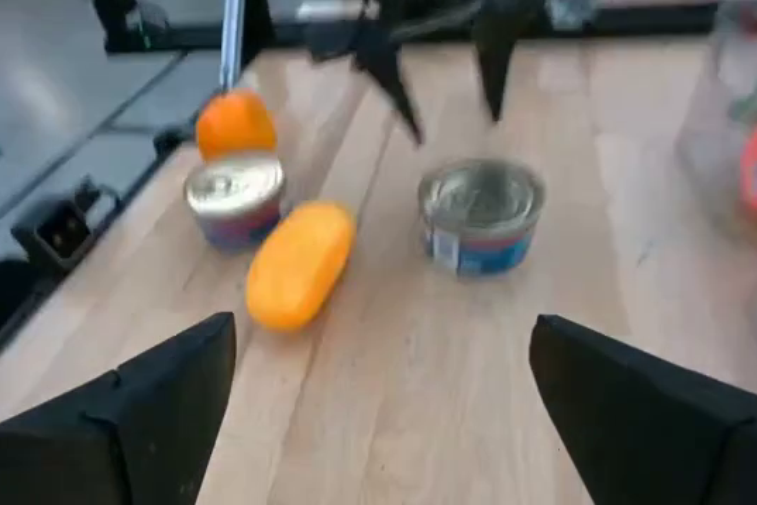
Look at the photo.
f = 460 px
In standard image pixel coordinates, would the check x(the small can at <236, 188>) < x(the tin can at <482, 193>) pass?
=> yes
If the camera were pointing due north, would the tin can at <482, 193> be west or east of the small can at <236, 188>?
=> east
